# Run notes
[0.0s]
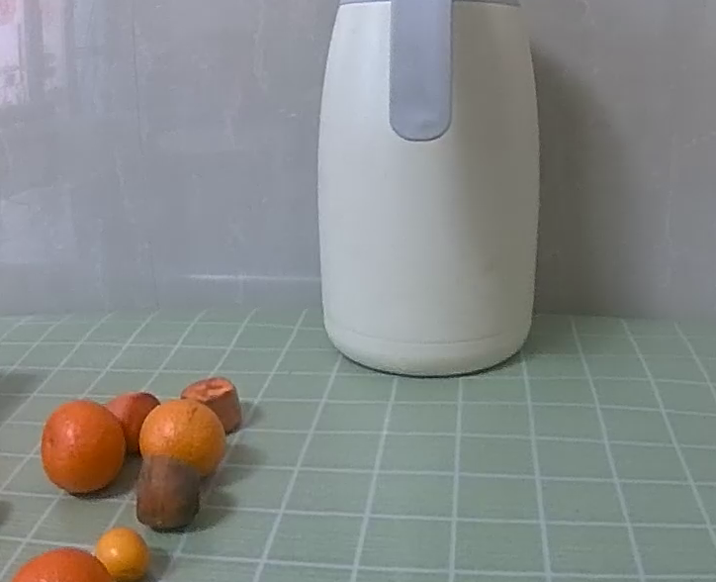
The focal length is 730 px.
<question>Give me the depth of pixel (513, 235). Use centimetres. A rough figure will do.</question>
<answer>40 cm</answer>
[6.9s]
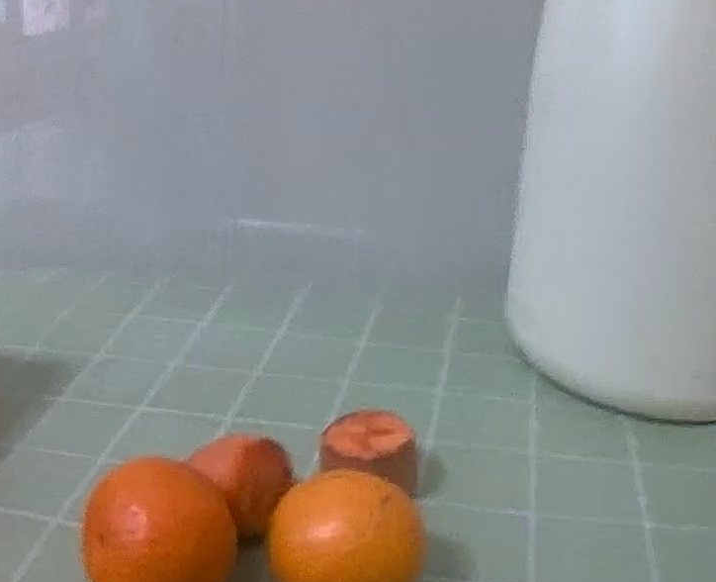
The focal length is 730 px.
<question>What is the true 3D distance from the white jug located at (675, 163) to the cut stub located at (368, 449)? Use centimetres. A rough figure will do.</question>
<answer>14 cm</answer>
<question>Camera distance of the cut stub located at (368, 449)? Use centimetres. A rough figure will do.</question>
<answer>21 cm</answer>
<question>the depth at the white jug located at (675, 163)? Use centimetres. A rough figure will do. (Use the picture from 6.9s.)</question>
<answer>23 cm</answer>
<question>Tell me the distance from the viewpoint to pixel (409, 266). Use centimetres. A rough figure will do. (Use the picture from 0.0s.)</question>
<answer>39 cm</answer>
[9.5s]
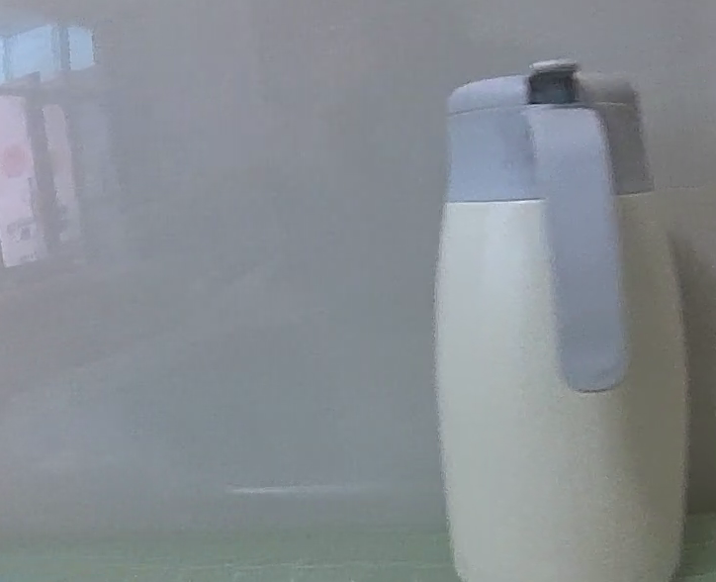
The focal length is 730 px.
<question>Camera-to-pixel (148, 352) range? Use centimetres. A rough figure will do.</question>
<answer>49 cm</answer>
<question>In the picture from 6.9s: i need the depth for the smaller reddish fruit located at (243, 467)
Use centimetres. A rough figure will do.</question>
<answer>19 cm</answer>
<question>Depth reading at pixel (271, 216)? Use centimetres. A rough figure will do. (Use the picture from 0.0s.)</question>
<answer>54 cm</answer>
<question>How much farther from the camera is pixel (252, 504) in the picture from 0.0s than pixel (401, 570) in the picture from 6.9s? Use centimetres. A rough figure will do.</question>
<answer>14 cm</answer>
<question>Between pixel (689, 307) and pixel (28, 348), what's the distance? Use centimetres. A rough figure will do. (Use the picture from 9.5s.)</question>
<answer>45 cm</answer>
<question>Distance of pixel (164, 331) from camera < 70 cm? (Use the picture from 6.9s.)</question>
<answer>yes</answer>
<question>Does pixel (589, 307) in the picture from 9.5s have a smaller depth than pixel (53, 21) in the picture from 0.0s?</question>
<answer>yes</answer>
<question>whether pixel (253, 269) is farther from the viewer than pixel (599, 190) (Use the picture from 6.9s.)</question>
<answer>yes</answer>
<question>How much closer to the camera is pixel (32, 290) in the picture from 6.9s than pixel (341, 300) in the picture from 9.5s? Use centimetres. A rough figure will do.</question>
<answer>8 cm</answer>
